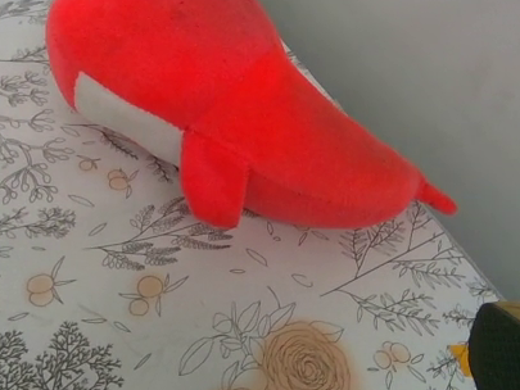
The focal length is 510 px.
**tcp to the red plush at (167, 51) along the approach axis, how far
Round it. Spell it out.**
Six inches.

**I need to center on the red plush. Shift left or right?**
Left.

